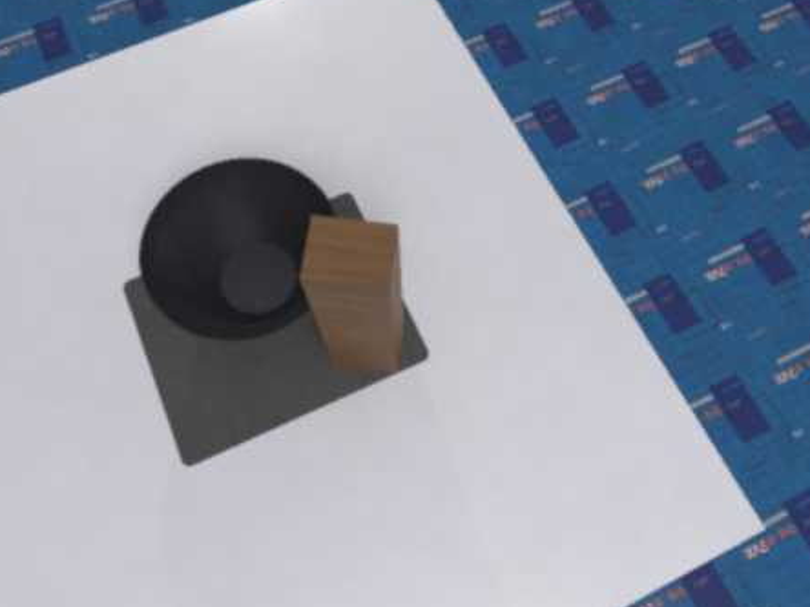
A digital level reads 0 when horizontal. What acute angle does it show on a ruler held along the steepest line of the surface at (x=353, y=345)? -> 90 degrees
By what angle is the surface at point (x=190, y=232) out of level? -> 56 degrees
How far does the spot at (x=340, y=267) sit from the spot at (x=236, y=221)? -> 290 millimetres
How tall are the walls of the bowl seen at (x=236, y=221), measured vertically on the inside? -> 83 millimetres
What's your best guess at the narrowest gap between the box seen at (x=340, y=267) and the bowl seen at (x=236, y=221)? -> 6 millimetres
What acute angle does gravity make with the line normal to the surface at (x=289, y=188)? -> 61 degrees
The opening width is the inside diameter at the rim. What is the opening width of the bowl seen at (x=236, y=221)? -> 187 millimetres
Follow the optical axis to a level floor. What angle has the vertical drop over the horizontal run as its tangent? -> 71 degrees
